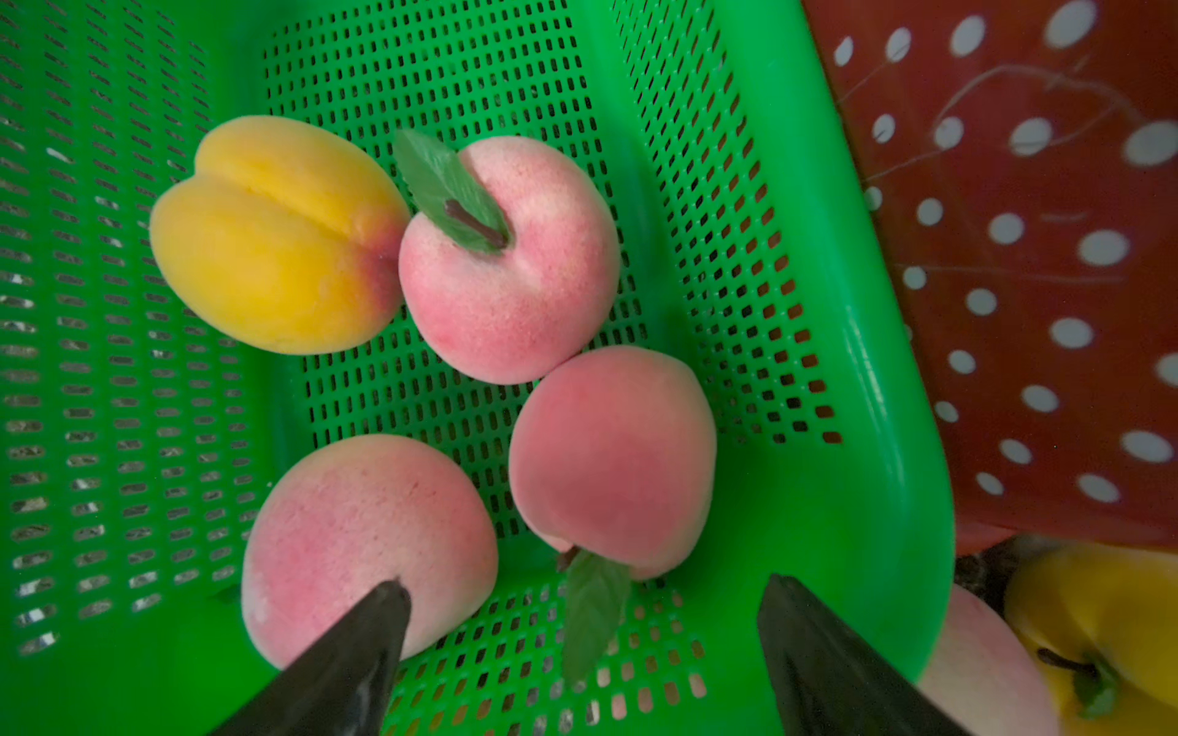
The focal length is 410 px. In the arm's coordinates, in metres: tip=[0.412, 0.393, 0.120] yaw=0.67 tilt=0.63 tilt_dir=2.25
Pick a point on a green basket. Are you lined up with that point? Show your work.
Green basket: pixel (157, 422)
Spot straight below the gripper: (588, 560)
Offset right in the picture ≈ -0.160 m
Offset up in the picture ≈ 0.038 m
Picture right, in the arm's axes = (cos(yaw), sin(yaw)) = (cos(0.67), sin(0.67)) = (0.784, 0.621)
Picture up, in the arm's axes = (-sin(yaw), cos(yaw)) = (-0.621, 0.784)
Move = offset right × picture right + offset up × picture up = -0.160 × (0.784, 0.621) + 0.038 × (-0.621, 0.784) = (-0.149, -0.070) m
Target = tip + move = (0.412, 0.393) + (-0.149, -0.070) = (0.263, 0.323) m
Distance to move = √((-0.149)² + (-0.070)²) = 0.165 m
Lined up (within 0.02 m)? 0.165 ≥ 0.02, so no
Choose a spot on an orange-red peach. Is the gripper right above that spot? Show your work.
Orange-red peach: pixel (374, 512)
Spot straight below the gripper: (588, 560)
Offset right in the picture ≈ -0.065 m
Offset up in the picture ≈ 0.013 m
Picture right, in the arm's axes = (cos(yaw), sin(yaw)) = (cos(0.67), sin(0.67)) = (0.784, 0.621)
Picture up, in the arm's axes = (-sin(yaw), cos(yaw)) = (-0.621, 0.784)
Move = offset right × picture right + offset up × picture up = -0.065 × (0.784, 0.621) + 0.013 × (-0.621, 0.784) = (-0.059, -0.030) m
Target = tip + move = (0.412, 0.393) + (-0.059, -0.030) = (0.353, 0.363) m
Distance to move = √((-0.059)² + (-0.030)²) = 0.066 m
Lined up (within 0.02 m)? 0.066 ≥ 0.02, so no
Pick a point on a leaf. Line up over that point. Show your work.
Leaf: pixel (451, 197)
Spot straight below the gripper: (588, 560)
Offset right in the picture ≈ -0.044 m
Offset up in the picture ≈ 0.102 m
Picture right, in the arm's axes = (cos(yaw), sin(yaw)) = (cos(0.67), sin(0.67)) = (0.784, 0.621)
Picture up, in the arm's axes = (-sin(yaw), cos(yaw)) = (-0.621, 0.784)
Move = offset right × picture right + offset up × picture up = -0.044 × (0.784, 0.621) + 0.102 × (-0.621, 0.784) = (-0.098, 0.053) m
Target = tip + move = (0.412, 0.393) + (-0.098, 0.053) = (0.314, 0.446) m
Distance to move = √((-0.098)² + 0.053²) = 0.111 m
Lined up to begin with (within 0.02 m)? 0.111 ≥ 0.02, so no
